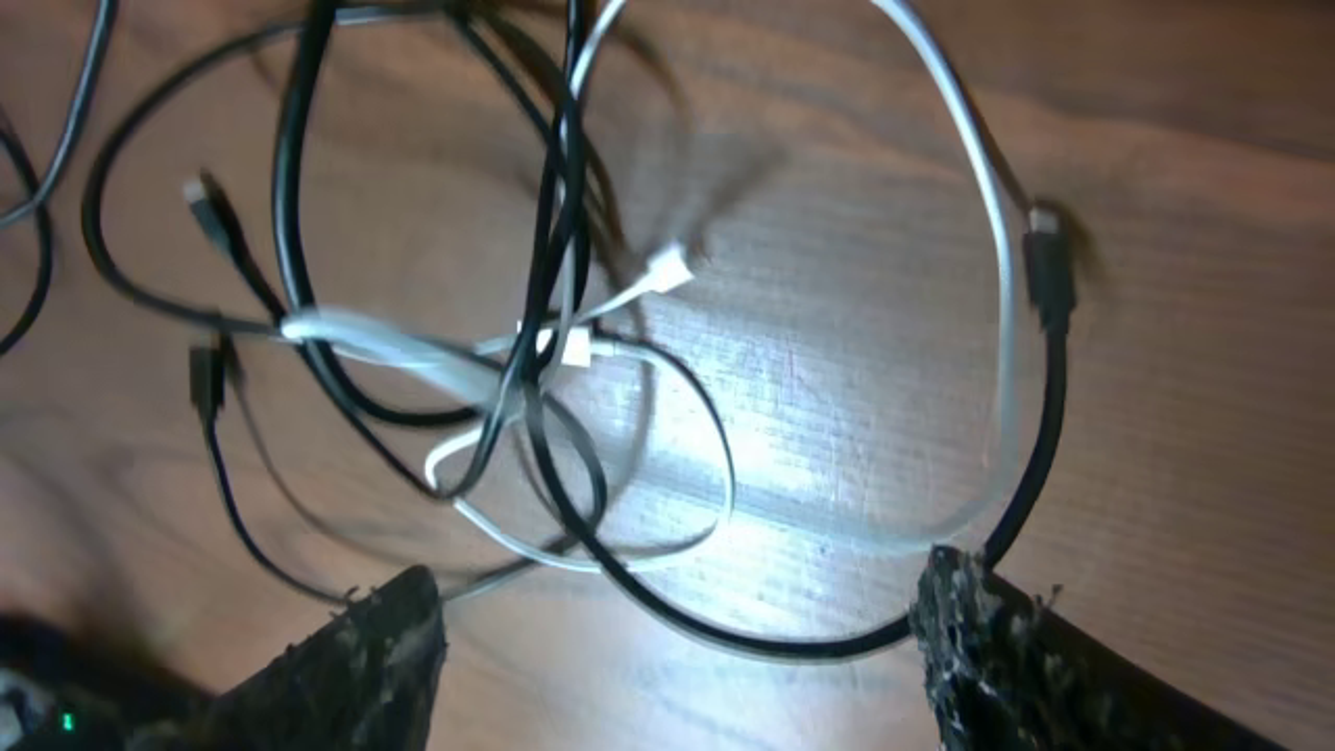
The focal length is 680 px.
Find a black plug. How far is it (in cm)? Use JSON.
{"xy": [1050, 263], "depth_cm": 18.0}
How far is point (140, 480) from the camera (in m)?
0.353
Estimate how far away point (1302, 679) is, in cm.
20.3
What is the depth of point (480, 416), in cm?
26.3
